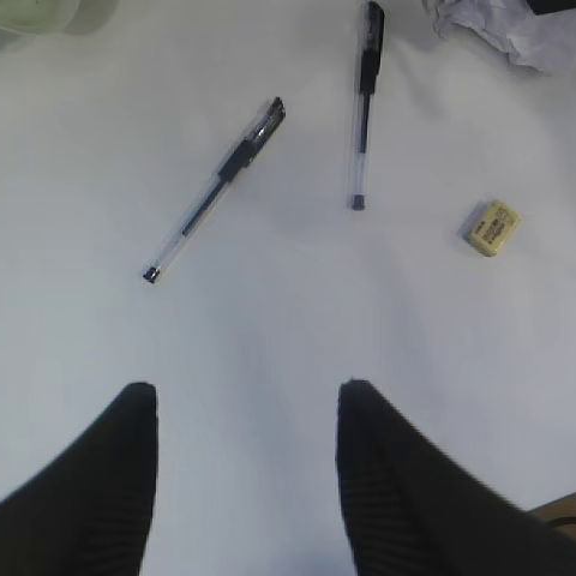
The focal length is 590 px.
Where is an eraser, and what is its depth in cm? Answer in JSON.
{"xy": [492, 227], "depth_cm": 39.6}
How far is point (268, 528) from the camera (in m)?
0.355
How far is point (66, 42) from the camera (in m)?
0.391
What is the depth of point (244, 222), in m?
0.386
